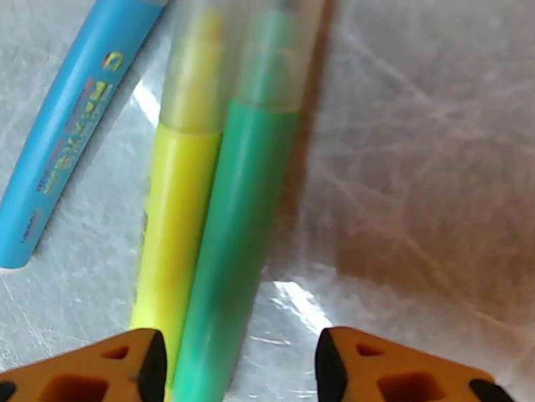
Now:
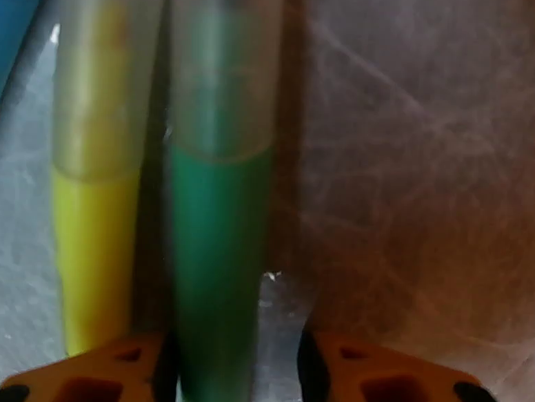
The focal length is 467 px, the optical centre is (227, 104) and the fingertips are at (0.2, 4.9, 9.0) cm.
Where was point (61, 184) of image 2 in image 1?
[163, 135]
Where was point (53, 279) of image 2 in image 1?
[135, 239]
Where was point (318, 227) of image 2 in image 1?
[350, 193]
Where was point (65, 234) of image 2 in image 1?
[159, 178]
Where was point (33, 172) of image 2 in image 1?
[135, 143]
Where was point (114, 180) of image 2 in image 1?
[201, 135]
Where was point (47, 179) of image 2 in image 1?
[147, 146]
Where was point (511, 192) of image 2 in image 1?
[503, 172]
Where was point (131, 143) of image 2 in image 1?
[216, 110]
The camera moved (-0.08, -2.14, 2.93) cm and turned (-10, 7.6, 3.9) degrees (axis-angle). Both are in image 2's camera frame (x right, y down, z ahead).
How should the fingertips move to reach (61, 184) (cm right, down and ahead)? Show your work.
In image 1: (163, 135)
Lens distortion: small
With the camera's turn undone = (163, 135) rotated by (10, -7.6, -3.9) degrees = (97, 60)
Shift in y = 60 - 184 = -124 px
Pixels from centre = 60 - 104 = -44 px
Depth = (focal length × move down - pixels from centre × move ahead) / shift = (467 × (-2.14) - (-44) × 2.93) / (-124) = (-999.38 - (-128.92)) / (-124) = -870.46 / (-124) = 7.0 cm
Right of the camera ≈ -2.7 cm
Down from the camera ≈ 1.3 cm
Offset = (right, down, depth) - fingertips = (-2.7, 1.3, 7.0) - (0.2, 4.9, 9.0) = (-2.9, -3.6, -2.0) cm
Would closing now pinch that exact spot? no
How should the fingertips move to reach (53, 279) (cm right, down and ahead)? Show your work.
In image 1: (135, 239)
Lens distortion: too large to triangulate
Depth by eye ≈ 9.3 cm
Right of the camera ≈ -3.9 cm
Down from the camera ≈ 3.9 cm
Offset = (right, down, depth) - fingertips = (-3.9, 3.9, 9.3) - (0.2, 4.9, 9.0) = (-4.1, -1.0, 0.3) cm
Would closing now pinch that exact spot? maybe
